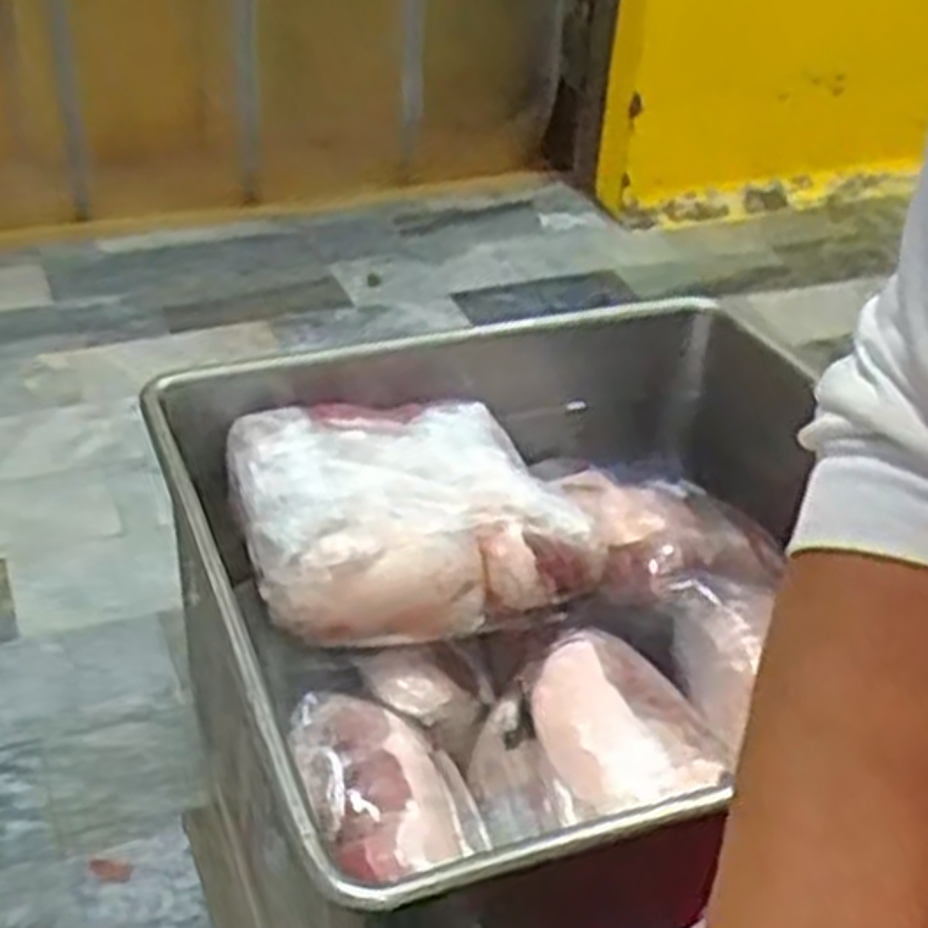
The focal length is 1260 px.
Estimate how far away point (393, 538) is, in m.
1.130
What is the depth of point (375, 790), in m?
0.940
